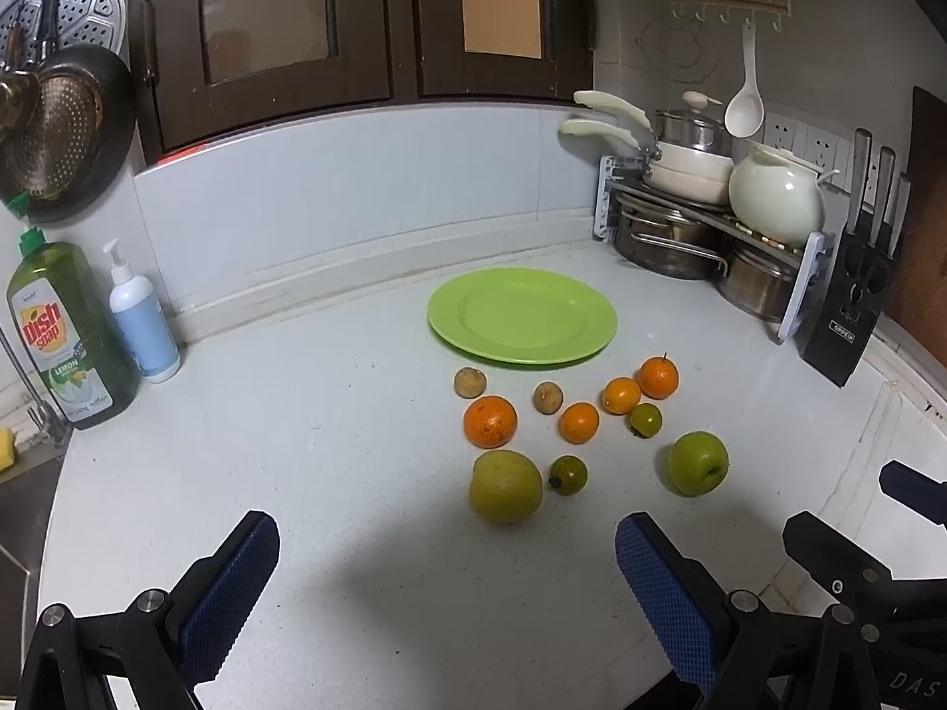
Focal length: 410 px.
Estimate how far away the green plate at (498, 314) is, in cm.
47.9
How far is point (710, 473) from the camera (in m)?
0.256
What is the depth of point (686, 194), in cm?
50.1
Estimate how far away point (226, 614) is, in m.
0.072
